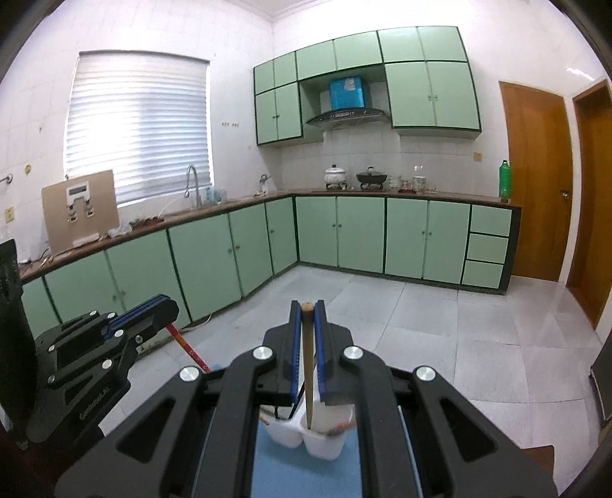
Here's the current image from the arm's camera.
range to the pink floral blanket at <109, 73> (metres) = no pink floral blanket visible
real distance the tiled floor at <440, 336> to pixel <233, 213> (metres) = 1.65
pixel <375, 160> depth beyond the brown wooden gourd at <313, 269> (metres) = not in frame
